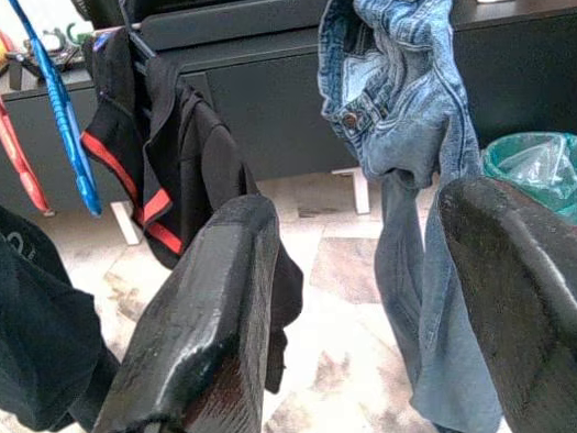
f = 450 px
[request] Find the depth of the jeans at (401, 92).
[reply] 39.1 centimeters.
[request] how far between the spot at (51, 391) and the jeans at (401, 92)
[reply] 47.5 centimeters.
[request] Give the depth of the spot at (333, 17) relative to the camera.
[reply] 48.9 centimeters.
[request] Which of the spot at (51, 391) or the spot at (124, 313) is the shorter distance from the camera?
[reply] The spot at (51, 391).
[request] For my depth test, please say which of the spot at (48, 361) and the spot at (158, 75) is the farther object.
[reply] The spot at (48, 361).
[request] Based on this photo, what's the distance between the spot at (114, 99) and the spot at (48, 361)?
[reply] 28.6 centimeters.
[request] how far apart the spot at (124, 313) and the spot at (333, 17)
[reply] 88.2 centimeters.
